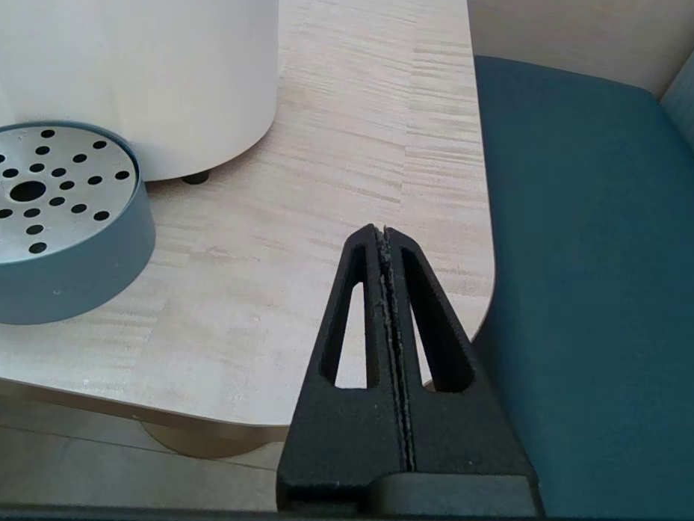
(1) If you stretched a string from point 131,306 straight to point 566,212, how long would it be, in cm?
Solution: That's roughly 72.6 centimetres.
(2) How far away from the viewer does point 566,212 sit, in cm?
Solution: Close to 79.5 centimetres.
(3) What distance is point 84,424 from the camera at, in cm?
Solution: Close to 98.4 centimetres.
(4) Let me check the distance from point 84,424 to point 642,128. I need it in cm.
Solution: It comes to 132.1 centimetres.
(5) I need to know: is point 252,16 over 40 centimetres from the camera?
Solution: no
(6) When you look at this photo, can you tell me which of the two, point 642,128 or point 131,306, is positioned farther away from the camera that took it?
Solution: That would be point 642,128.
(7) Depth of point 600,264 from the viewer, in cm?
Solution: 72.2 centimetres or so.
